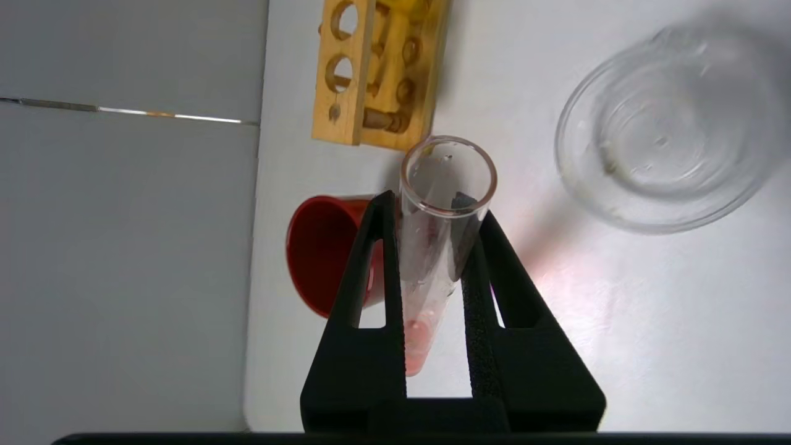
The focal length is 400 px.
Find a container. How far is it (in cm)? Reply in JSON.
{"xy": [665, 132], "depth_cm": 21.5}
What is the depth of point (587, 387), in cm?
6.8
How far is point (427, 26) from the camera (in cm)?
28.5
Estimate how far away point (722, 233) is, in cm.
20.5
